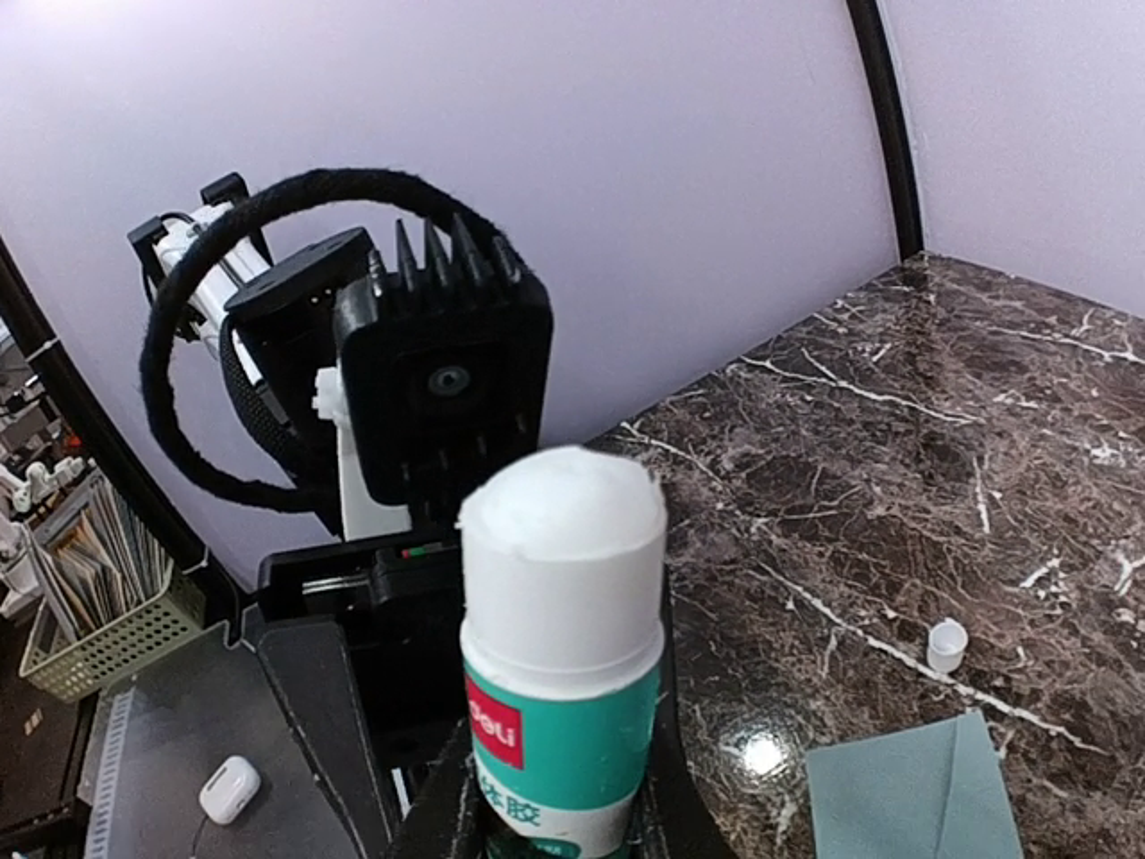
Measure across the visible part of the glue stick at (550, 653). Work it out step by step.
Physical size ≈ 2.1 cm
Opposite edges: (464, 653), (661, 653)
Size in pixels = 661 - 464 = 197 px
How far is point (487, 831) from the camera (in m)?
0.072
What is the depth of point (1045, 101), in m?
0.458
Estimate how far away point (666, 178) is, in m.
0.619
